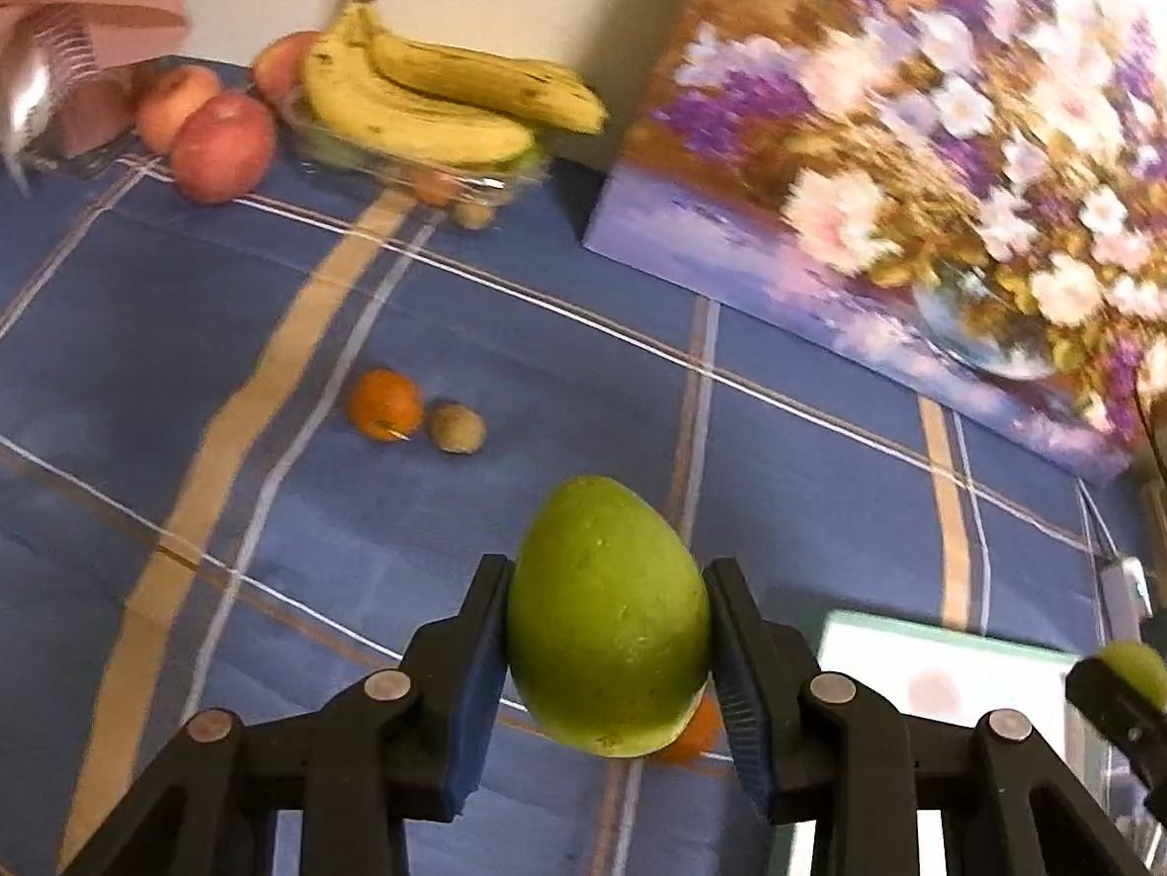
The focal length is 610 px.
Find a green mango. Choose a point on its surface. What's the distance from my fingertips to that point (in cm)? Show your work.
Where the fingertips would meet: pixel (600, 568), depth: about 13.1 cm
Green mango: pixel (608, 616), depth: about 8.8 cm
Ahead = object depth - fingertip depth = 8.8 - 13.1 = -4.3 cm
Right of the fingertips: about 0.1 cm
Down from the fingertips: about -0.4 cm
Distance = sqrt(ahead^2 + right^2 + down^2) = sqrt((-4.3)^2 + 0.1^2 + (-0.4)^2) = 4.3 cm
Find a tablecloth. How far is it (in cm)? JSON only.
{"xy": [99, 329], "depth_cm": 26.1}
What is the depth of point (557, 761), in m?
0.24
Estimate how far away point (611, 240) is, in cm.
40.3
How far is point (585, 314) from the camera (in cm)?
37.4
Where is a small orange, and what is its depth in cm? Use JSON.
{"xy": [385, 403], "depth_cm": 27.3}
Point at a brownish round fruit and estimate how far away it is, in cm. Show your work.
Location: (457, 428)
Edges: (427, 420), (485, 439)
Size in the image = sqrt((485 - 427)^2 + (439 - 420)^2) = 61 px
Real size: about 3.1 cm
Distance from the camera = focal length * real size / size in the image = 610 * 3.1 / 61 = 31.0 cm
